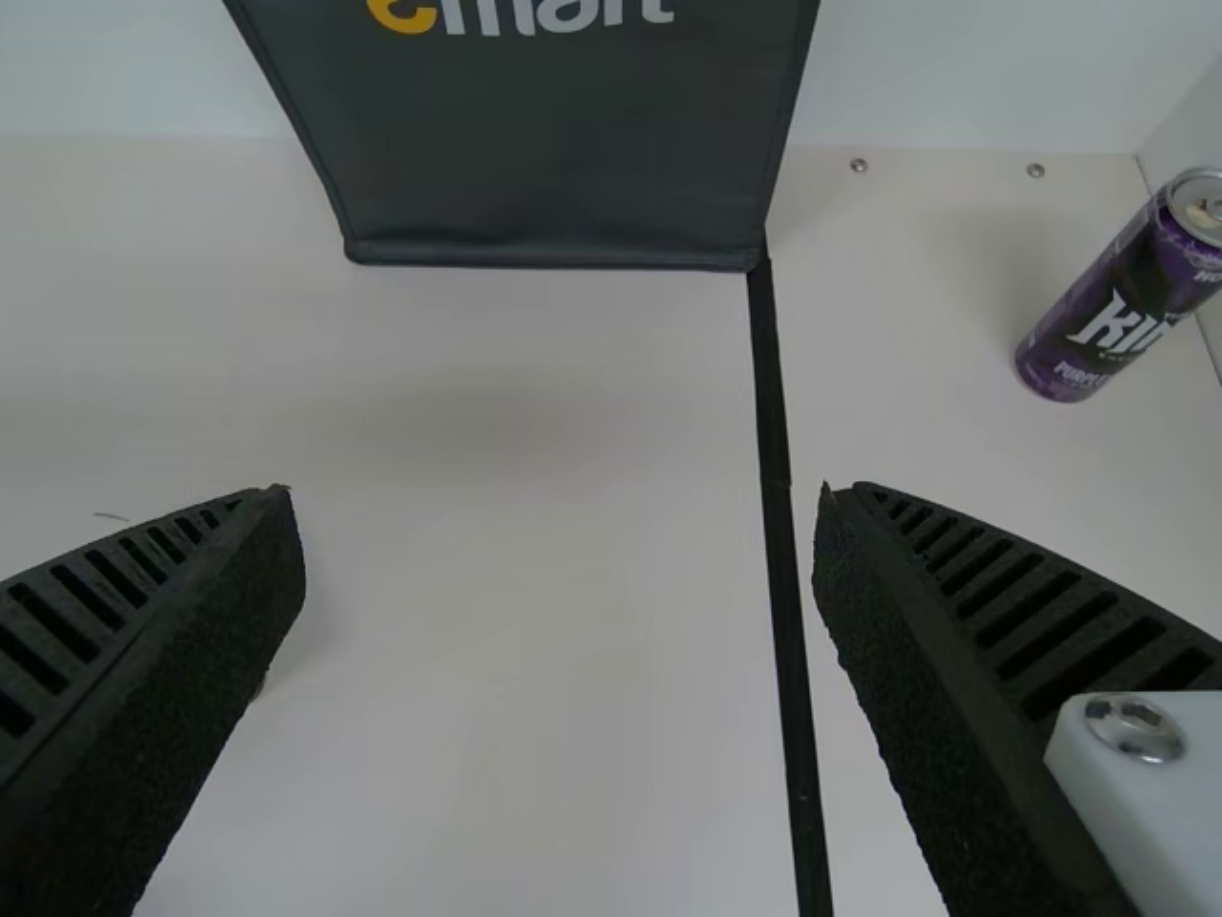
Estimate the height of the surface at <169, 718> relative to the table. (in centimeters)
34.9 cm
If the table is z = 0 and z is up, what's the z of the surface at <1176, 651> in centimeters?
36.0 cm
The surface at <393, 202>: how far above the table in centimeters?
5.4 cm
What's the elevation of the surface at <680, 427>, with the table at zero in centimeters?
0.0 cm
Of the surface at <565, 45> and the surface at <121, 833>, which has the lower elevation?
the surface at <565, 45>
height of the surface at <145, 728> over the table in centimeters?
35.3 cm
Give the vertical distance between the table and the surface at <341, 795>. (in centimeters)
0.0 cm
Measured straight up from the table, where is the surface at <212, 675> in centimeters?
34.1 cm
